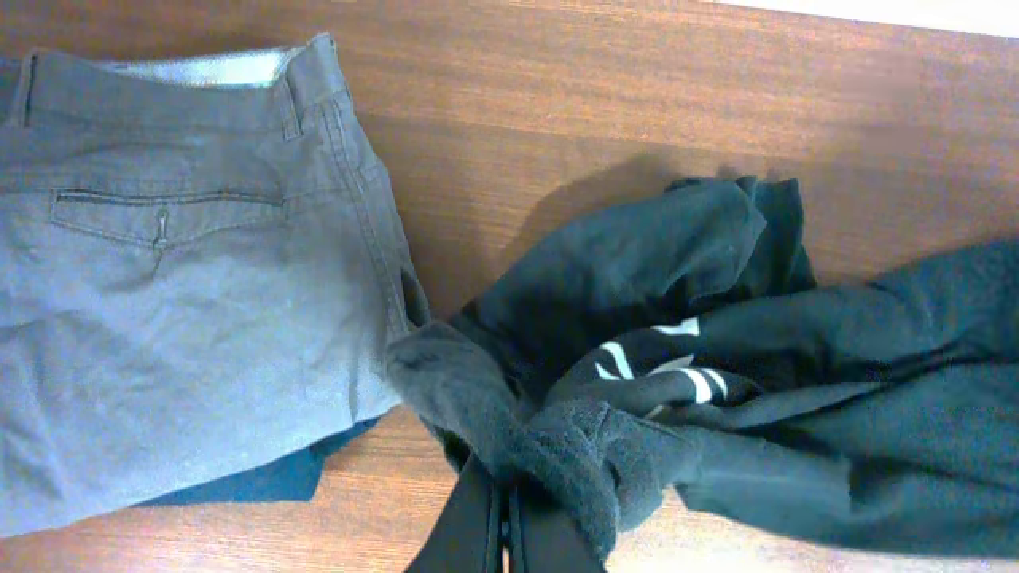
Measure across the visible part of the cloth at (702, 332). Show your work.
Actual size ≈ 24.2 cm
Edges: (702, 180), (703, 510)
Size in the image = √((703 − 702)² + (510 − 180)²) = 330 px
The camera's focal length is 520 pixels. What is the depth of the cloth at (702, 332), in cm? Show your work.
Depth = focal length × actual size / size in the image = 520 × 24.2 / 330 = 38.1 cm
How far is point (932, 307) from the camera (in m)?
0.401
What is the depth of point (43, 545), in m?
0.345
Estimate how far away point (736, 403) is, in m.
0.359
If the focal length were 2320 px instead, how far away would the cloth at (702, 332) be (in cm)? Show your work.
Depth = focal length × actual size / size in the image = 2320 × 24.2 / 330 = 170.1 cm
